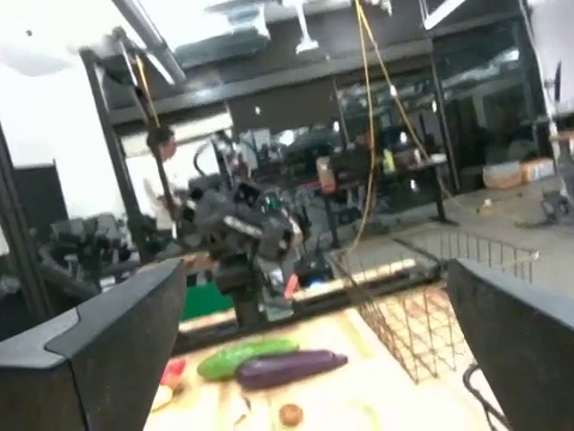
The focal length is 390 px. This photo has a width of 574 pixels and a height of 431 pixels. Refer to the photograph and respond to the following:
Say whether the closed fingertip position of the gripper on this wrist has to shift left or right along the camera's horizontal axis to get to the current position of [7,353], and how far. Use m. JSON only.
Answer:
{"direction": "left", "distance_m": 0.054}

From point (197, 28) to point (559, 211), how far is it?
385.6 cm

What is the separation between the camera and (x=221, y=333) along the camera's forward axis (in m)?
0.751

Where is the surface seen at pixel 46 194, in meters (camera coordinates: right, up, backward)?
(-2.452, 0.214, -3.956)

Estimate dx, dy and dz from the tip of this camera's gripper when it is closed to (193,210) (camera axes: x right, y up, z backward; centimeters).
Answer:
(-14.8, 2.6, -46.1)

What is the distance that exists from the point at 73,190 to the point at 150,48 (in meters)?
1.959

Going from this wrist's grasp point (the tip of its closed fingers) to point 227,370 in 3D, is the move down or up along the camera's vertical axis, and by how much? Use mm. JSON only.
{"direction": "down", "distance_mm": 220}

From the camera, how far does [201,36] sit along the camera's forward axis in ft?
12.177

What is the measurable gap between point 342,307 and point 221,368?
0.273 m

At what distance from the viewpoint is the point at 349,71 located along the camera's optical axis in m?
4.711

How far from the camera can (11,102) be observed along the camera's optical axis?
3.919 metres

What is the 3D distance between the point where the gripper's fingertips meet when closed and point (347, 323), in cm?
62.0

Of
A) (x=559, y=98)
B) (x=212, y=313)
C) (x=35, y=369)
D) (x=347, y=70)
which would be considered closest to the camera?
(x=35, y=369)

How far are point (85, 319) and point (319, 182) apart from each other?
172.75 inches

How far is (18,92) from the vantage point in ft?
12.887

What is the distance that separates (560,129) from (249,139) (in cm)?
316.0

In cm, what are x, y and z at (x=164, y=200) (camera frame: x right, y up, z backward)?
(-95.5, 11.8, -304.6)

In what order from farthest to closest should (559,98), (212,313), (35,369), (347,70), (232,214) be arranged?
(347,70), (559,98), (212,313), (232,214), (35,369)

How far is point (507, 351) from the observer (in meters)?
0.083

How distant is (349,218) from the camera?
4.702m

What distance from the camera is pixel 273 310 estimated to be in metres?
0.787

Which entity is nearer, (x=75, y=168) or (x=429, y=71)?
(x=75, y=168)

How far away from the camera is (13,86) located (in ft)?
12.762

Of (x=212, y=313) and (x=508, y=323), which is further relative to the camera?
(x=212, y=313)

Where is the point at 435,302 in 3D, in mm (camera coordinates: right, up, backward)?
(264, -153, -686)

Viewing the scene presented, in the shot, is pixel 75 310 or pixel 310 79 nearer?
pixel 75 310

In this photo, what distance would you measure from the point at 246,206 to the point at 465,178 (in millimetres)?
5064
